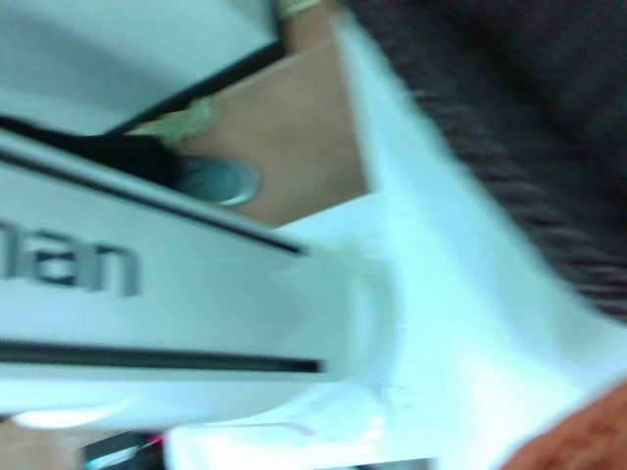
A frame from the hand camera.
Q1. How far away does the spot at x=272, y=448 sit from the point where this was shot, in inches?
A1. 31.5 in

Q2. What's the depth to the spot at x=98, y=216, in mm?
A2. 481 mm

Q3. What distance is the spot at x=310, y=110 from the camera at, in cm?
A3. 126.2 cm

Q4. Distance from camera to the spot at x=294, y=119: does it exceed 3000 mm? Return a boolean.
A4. False

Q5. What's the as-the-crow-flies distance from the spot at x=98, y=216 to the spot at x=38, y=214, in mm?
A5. 49 mm

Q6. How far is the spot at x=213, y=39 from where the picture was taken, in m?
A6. 1.261 m

